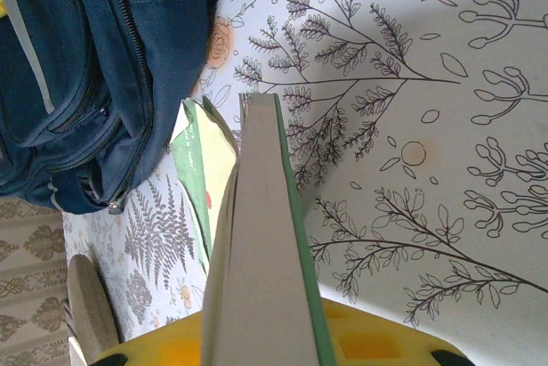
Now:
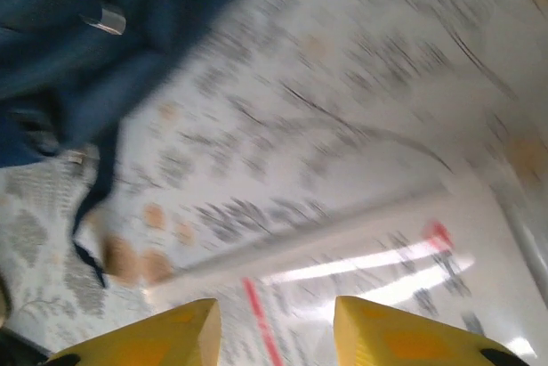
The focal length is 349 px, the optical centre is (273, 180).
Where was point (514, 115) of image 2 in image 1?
out of view
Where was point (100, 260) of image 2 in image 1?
hidden
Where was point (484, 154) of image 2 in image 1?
out of view
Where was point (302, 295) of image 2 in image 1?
out of view
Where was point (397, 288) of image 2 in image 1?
out of view
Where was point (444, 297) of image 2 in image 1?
out of view
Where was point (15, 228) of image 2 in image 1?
[129, 284]
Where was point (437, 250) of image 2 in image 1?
out of view
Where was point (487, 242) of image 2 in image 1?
out of view
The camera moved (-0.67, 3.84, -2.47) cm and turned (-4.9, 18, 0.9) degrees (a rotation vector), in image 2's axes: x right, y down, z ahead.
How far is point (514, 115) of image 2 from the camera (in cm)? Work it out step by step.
Same point in image 1: out of view, so can't triangulate
Estimated depth ~ 12.1 cm
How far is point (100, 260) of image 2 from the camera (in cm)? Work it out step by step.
Same point in image 1: hidden, so can't triangulate
Estimated depth ~ 26.9 cm
